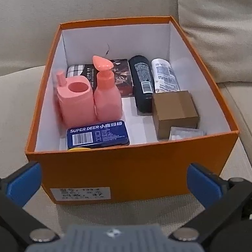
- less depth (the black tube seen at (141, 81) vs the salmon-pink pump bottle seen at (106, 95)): salmon-pink pump bottle
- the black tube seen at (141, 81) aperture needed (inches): 1.3
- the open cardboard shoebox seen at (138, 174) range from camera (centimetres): 23.4
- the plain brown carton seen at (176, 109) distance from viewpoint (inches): 12.7
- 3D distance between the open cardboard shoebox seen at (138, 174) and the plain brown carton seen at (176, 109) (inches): 4.9
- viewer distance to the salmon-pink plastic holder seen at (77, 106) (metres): 0.328
